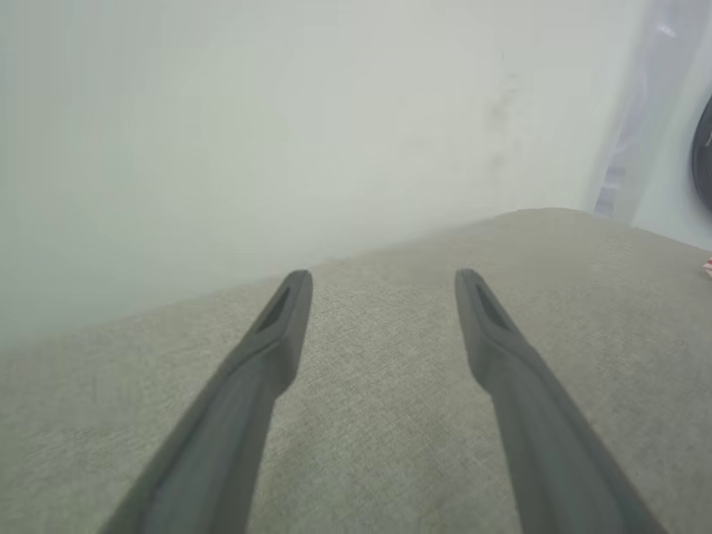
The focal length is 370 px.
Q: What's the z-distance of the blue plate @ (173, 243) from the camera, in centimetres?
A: not found
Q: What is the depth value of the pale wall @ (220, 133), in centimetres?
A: around 38 centimeters
